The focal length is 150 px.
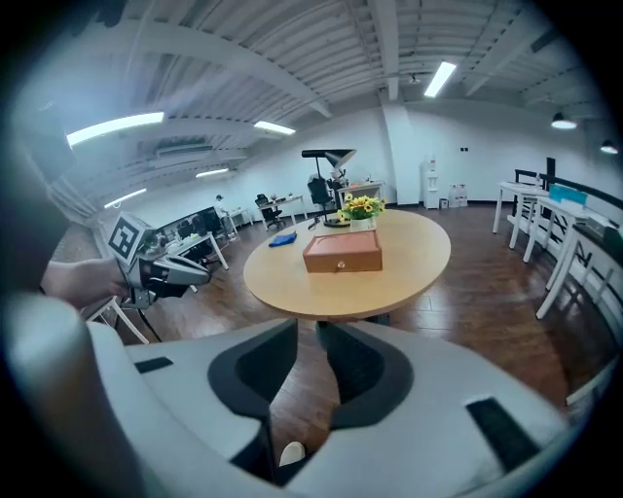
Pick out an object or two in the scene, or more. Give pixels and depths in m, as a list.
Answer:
- small clasp [341, 265]: 0.466 m

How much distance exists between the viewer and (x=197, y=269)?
0.231 metres

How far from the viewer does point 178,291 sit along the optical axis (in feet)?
0.741
